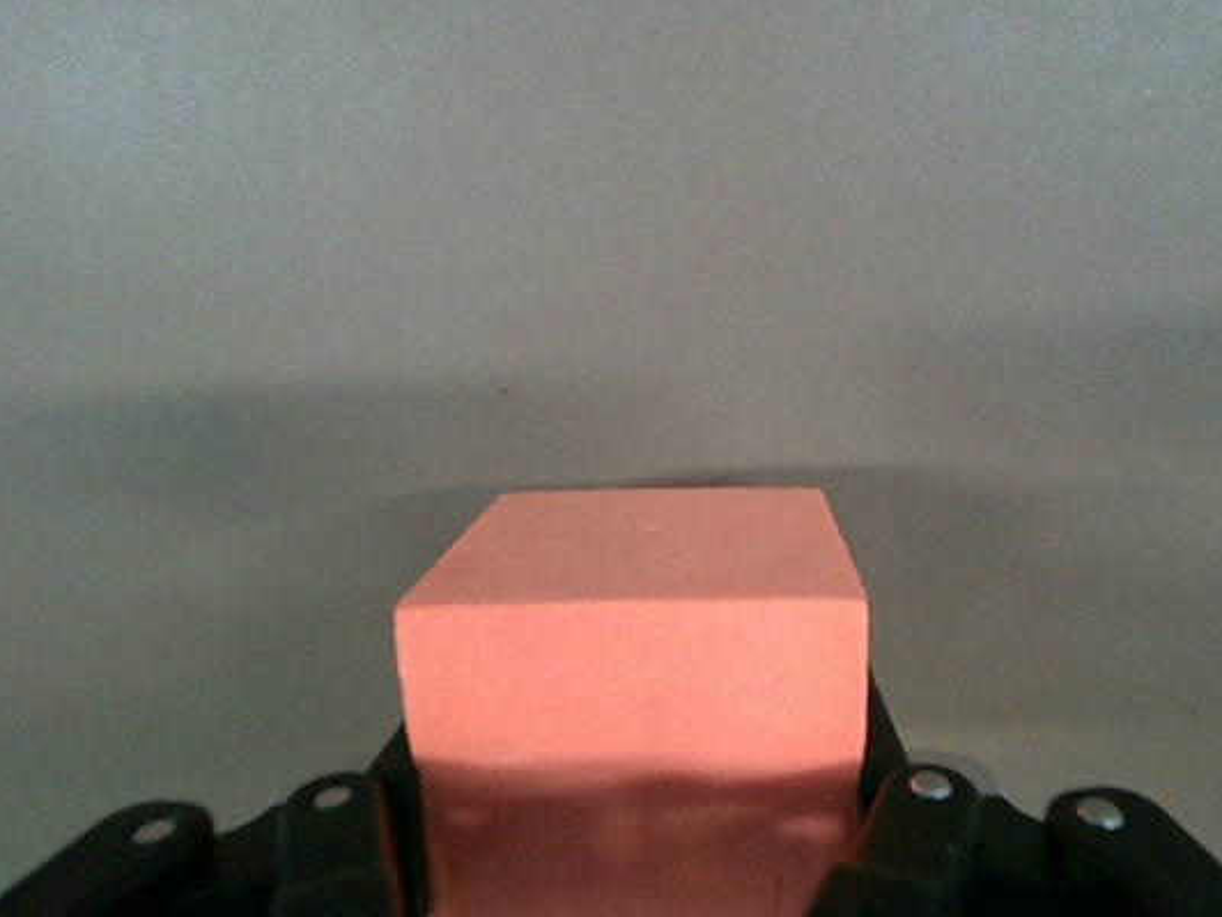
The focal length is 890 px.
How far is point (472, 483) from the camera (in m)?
0.22
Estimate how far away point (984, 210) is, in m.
0.20
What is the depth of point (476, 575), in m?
0.13
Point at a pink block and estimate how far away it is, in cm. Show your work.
Pixel: (635, 665)
Endpoints: (405, 703), (864, 703)
Size in the image = 864 - 405 = 459 px
True size ≈ 6.1 cm
Depth = focal length × true size / size in the image = 890 × 6.1 / 459 = 11.8 cm
